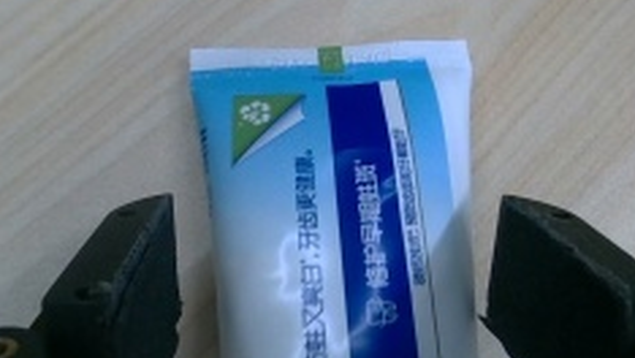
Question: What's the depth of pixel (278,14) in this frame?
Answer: 0.136 m

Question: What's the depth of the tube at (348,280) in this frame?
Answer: 0.103 m

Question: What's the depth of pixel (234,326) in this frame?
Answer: 0.102 m

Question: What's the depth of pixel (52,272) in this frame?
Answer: 0.117 m

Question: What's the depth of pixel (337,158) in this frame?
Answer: 0.110 m

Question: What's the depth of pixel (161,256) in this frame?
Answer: 0.086 m

